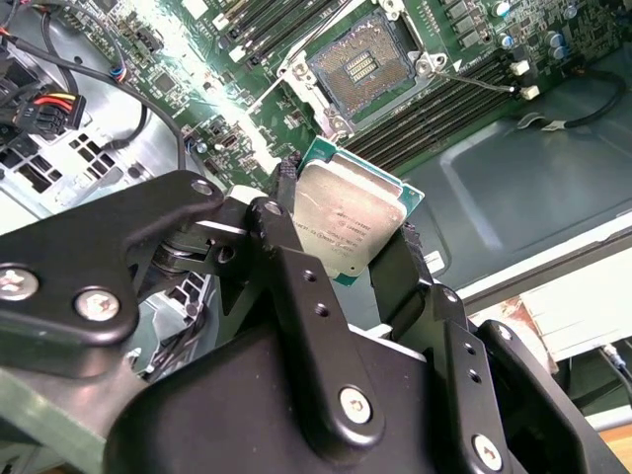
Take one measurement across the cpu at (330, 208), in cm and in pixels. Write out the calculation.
True span ≈ 4.1 cm
Endpoints: (295, 188), (387, 241)
Apparent span = sqrt((387 - 295)^2 + (241 - 188)^2) = 106 px
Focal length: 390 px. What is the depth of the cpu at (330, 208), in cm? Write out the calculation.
Depth = focal length * true span / apparent span = 390 * 4.1 / 106 = 15.1 cm
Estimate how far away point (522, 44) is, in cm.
26.0
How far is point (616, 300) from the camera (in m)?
0.435
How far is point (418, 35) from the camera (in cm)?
25.7
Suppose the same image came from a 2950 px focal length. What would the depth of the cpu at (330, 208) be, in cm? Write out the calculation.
Depth = focal length * true span / apparent span = 2950 * 4.1 / 106 = 114.1 cm
